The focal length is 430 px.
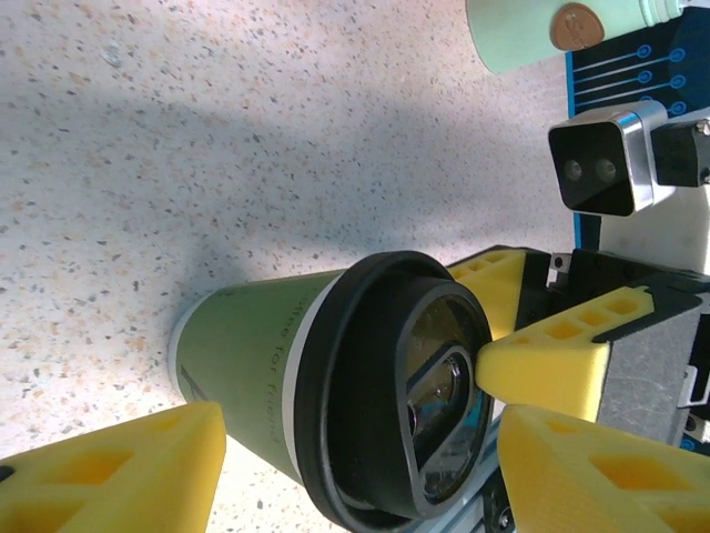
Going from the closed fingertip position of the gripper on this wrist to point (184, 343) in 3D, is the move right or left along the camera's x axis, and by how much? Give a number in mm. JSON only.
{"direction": "left", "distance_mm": 71}

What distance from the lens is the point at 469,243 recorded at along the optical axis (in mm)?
402

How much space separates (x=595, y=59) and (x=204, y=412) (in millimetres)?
797

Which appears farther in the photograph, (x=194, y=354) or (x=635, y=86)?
(x=635, y=86)

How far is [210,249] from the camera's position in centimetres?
20.6

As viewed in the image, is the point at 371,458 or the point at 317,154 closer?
the point at 371,458

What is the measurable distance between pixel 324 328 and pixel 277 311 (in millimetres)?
29

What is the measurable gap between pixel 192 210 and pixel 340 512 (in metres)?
0.145

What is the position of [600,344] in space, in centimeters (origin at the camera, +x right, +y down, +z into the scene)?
(7.3, 2.3, 12.7)

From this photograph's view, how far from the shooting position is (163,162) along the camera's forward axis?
0.190 metres

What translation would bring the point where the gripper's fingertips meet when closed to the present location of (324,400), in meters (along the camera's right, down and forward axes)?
(-0.009, -0.001, 0.013)

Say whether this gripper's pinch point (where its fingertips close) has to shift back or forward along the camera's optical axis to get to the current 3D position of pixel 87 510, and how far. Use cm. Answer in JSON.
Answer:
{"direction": "back", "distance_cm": 3.9}

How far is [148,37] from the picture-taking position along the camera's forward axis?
0.185 metres

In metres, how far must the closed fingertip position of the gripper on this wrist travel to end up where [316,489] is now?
0.027

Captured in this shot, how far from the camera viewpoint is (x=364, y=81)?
0.961 ft

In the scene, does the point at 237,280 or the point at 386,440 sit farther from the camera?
the point at 237,280

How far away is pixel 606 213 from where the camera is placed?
0.185 metres

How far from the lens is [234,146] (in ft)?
0.711

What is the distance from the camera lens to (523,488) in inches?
3.15

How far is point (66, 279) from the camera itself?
0.530 ft

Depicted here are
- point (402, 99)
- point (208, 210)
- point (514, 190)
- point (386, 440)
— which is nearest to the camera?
point (386, 440)

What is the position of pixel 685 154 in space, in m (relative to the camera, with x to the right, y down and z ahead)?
(0.123, -0.041, 0.159)

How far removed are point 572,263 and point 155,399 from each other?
0.200 meters

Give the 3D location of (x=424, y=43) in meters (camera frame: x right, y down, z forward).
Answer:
(0.057, -0.181, 0.350)

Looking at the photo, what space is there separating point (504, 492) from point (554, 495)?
0.423 meters

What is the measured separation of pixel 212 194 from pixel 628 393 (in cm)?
18.6

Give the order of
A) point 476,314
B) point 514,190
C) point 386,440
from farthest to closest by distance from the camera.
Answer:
1. point 514,190
2. point 476,314
3. point 386,440
